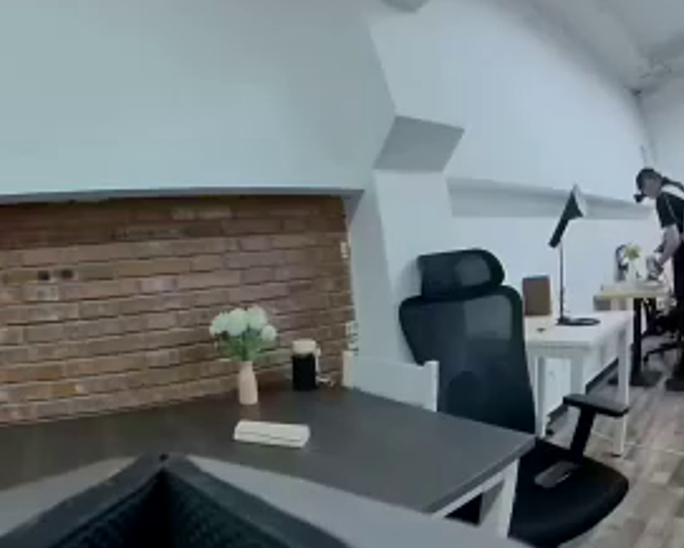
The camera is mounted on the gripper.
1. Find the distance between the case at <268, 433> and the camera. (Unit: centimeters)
81.9
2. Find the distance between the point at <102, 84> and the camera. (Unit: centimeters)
87.7
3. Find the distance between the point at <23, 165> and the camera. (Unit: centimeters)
72.6
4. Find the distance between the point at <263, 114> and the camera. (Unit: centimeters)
121.4
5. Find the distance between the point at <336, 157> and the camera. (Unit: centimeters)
139.0
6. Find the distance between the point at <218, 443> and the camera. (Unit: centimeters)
80.0
